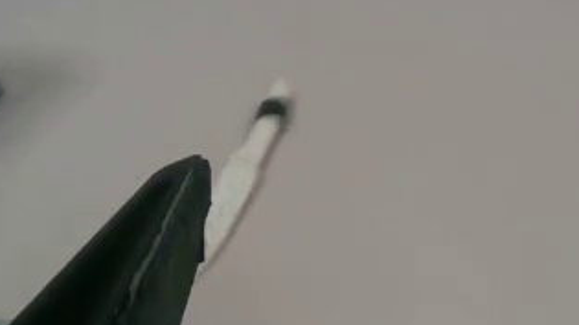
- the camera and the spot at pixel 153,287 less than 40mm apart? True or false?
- false
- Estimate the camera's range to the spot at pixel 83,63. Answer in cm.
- approximately 57.0cm
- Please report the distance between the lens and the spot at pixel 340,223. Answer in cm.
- approximately 39.7cm
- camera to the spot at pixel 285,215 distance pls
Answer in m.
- approximately 0.408m
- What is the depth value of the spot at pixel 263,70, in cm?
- approximately 53.0cm
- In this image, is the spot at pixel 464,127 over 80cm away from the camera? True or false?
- false
